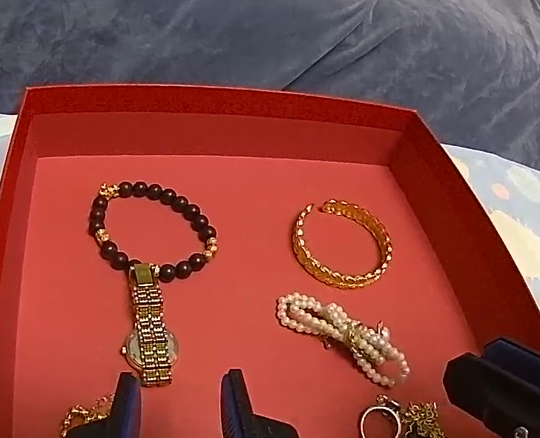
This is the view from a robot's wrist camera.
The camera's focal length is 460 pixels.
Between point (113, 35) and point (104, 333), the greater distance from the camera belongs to point (113, 35).
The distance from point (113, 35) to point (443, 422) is 63.6 cm.
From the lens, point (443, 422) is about 19.6 cm away.
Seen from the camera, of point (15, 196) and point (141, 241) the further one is point (141, 241).
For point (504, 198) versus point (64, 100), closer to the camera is point (64, 100).
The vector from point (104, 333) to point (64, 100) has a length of 12.6 cm.
